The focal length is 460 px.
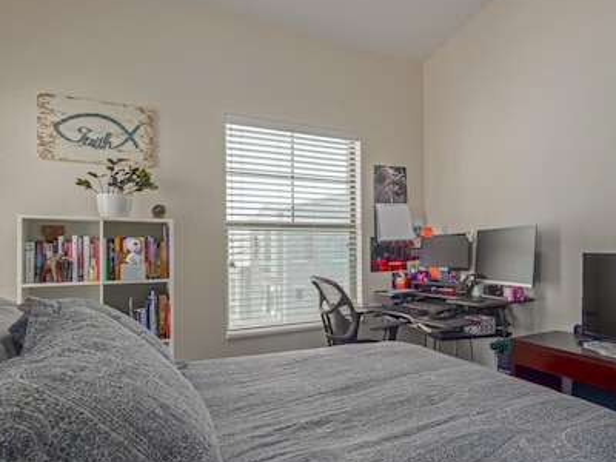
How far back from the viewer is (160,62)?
3391 millimetres

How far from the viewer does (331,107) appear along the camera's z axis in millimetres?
3894

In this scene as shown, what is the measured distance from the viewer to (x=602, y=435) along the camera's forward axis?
1.02 metres

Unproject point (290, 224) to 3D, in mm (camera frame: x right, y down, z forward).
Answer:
(-120, -54, 3796)

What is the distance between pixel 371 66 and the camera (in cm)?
406

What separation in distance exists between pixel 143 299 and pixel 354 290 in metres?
1.66

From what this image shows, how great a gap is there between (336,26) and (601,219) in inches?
97.9

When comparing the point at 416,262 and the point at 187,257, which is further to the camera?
the point at 416,262

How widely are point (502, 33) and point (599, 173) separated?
144 cm

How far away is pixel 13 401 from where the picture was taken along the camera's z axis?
25.9 inches

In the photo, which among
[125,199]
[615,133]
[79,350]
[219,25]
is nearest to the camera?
[79,350]

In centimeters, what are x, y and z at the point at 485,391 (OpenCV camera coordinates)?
(56, 51, 136)

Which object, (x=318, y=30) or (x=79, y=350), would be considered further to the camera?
(x=318, y=30)

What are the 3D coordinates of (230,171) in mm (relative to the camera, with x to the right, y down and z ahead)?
(-555, -442, 3582)

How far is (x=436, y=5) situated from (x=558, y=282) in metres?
2.30

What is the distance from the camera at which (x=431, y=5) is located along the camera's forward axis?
3483 mm

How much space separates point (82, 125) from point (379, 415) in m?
2.77

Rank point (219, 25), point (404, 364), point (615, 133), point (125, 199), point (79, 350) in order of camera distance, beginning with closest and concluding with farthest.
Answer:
point (79, 350) → point (404, 364) → point (615, 133) → point (125, 199) → point (219, 25)

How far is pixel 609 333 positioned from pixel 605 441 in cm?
157

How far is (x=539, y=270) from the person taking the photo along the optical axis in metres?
2.93

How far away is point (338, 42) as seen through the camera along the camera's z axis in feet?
12.8

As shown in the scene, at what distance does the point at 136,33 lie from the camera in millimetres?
3336

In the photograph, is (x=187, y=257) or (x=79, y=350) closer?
(x=79, y=350)
